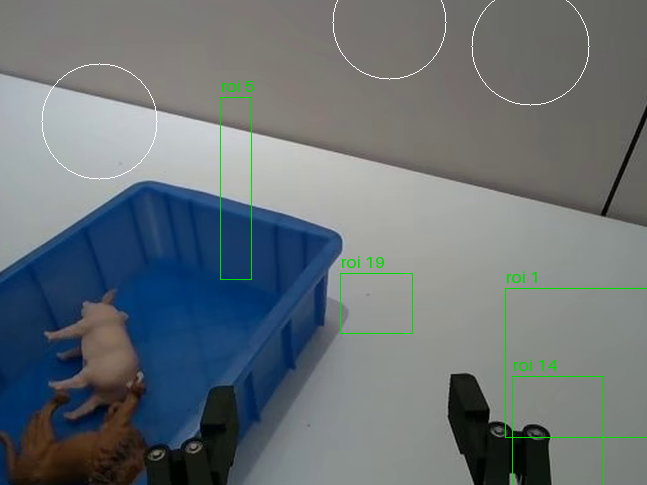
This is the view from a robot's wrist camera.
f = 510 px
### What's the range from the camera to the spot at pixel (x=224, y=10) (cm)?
58.6 cm.

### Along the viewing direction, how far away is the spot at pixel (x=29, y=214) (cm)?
49.5 cm.

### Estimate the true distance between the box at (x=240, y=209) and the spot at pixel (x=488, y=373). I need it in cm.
21.3 cm.

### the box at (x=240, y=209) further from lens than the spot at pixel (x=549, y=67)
Nope.

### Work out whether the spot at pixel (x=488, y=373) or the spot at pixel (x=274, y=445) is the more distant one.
The spot at pixel (x=488, y=373).

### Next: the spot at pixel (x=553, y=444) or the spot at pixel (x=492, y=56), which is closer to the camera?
The spot at pixel (x=553, y=444).

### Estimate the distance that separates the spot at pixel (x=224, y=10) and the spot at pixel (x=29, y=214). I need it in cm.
30.6 cm.

